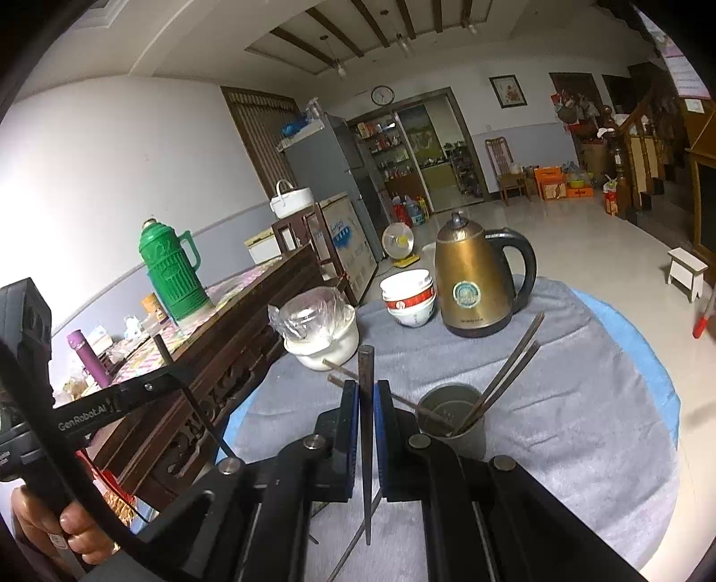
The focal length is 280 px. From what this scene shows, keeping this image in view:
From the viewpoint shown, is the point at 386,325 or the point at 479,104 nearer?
the point at 386,325

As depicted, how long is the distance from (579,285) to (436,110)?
3.994 meters

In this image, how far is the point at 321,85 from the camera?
122.91 inches

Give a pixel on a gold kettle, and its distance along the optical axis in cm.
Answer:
(475, 286), 46.6 cm

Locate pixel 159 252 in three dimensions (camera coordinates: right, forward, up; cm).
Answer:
(-55.3, 58.5, 17.2)

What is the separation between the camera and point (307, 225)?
1668mm

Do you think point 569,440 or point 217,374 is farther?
point 217,374

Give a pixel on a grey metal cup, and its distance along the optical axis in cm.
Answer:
(451,420), 31.1 cm

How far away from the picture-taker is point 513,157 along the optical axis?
133.33 inches

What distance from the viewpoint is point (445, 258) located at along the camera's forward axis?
486mm

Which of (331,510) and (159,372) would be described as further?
(331,510)

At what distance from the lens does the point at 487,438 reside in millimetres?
328

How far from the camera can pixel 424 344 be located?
571 mm

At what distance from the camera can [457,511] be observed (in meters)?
0.051

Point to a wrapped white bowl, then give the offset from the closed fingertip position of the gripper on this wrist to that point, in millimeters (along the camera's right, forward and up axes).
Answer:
(319, 331), offset (-90, 437, 4)

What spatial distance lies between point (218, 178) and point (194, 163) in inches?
10.68

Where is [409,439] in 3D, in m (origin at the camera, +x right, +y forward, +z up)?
(0.015, 0.080, -0.039)

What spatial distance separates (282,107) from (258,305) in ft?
11.642

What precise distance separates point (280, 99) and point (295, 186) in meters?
1.514

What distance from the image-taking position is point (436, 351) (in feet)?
1.754
